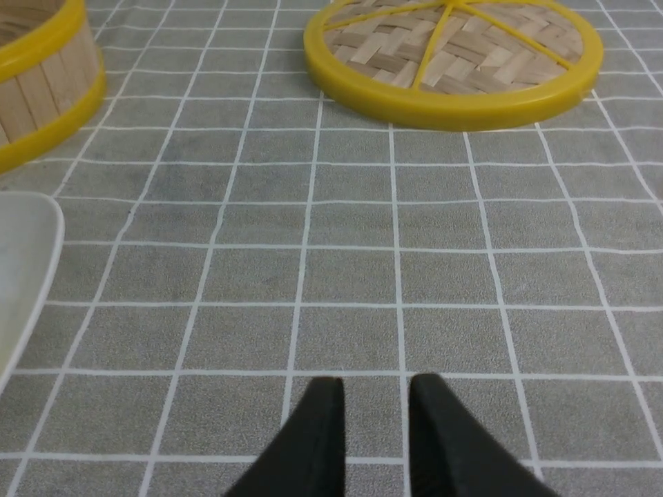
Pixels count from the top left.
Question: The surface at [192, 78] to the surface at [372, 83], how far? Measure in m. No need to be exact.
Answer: Looks like 0.15 m.

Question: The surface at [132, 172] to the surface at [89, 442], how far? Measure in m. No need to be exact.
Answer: Looks like 0.19 m.

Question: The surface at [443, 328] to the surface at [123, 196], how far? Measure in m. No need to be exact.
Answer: Looks like 0.20 m.

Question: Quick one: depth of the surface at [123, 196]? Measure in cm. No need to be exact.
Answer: I'd say 37 cm.

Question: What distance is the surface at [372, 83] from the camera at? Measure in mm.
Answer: Roughly 429 mm from the viewpoint.

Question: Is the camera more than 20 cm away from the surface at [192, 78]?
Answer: Yes

